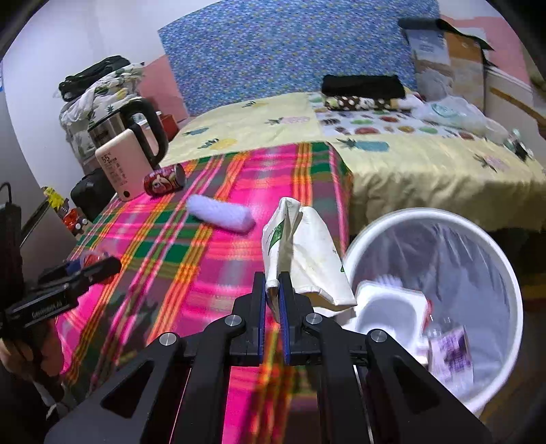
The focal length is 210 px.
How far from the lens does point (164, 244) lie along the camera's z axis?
28.5 cm

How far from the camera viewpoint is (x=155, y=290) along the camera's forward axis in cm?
22.7

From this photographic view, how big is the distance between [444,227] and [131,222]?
1.721 ft

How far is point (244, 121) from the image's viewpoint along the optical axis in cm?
94.0

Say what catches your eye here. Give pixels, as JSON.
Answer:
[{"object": "white bag", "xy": [300, 252]}, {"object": "bin", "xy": [478, 239]}]

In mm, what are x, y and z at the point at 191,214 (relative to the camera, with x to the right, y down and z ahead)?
(-123, -19, 322)

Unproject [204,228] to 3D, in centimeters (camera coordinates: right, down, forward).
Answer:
(-9.0, 0.3, 28.9)

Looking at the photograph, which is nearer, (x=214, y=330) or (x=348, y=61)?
(x=214, y=330)

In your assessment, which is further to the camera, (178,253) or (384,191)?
(384,191)

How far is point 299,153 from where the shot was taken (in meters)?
0.382

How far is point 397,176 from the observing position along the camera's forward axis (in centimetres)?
42.4

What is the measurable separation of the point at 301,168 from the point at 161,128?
32.5 centimetres

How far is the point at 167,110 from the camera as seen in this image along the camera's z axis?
4.247 ft

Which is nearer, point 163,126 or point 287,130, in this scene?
point 287,130

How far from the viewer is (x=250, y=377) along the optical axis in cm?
14.0

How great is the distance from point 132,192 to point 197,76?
3.923 ft

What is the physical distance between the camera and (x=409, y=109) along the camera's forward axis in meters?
0.705

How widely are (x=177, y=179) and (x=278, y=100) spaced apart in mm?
1016
